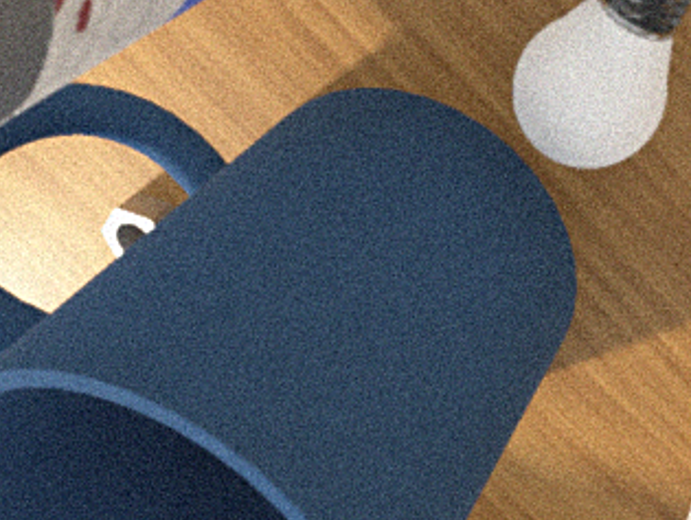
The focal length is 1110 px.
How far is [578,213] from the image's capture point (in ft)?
0.70

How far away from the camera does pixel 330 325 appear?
0.17 m

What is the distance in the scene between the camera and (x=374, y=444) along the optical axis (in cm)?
15.9

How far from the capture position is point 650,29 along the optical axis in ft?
0.56

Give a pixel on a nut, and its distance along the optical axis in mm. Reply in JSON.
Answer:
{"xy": [132, 216], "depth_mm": 261}

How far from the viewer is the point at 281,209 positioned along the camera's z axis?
7.24 inches

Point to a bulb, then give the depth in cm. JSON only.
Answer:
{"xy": [613, 51], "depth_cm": 17.1}

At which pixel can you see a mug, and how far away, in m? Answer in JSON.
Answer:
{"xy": [270, 349], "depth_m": 0.158}

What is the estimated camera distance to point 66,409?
0.20 m

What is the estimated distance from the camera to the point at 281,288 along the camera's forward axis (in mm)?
167
